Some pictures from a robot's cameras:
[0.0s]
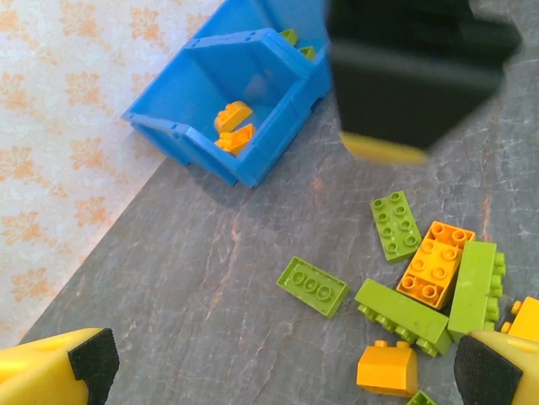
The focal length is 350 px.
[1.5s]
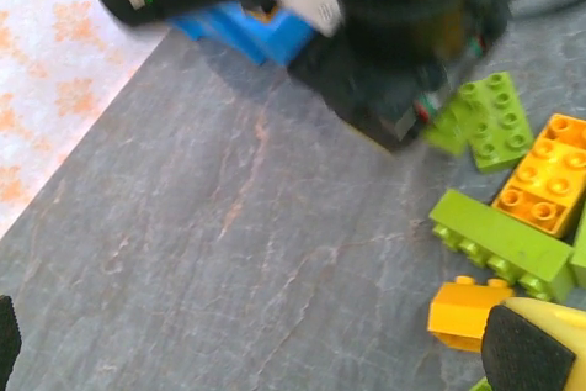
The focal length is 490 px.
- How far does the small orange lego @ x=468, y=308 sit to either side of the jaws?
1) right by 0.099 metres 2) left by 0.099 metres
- 1
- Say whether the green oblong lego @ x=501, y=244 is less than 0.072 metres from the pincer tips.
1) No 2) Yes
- 1
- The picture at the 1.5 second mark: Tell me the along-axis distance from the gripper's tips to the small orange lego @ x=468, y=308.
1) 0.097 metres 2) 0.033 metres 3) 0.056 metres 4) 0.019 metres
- 1
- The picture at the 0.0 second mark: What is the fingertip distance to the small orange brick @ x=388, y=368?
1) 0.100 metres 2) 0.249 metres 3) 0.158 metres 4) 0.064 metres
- 3
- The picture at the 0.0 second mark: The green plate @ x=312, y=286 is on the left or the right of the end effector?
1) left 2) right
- 2
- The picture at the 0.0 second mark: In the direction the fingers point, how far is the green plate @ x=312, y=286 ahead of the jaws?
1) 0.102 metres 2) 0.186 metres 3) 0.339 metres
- 2
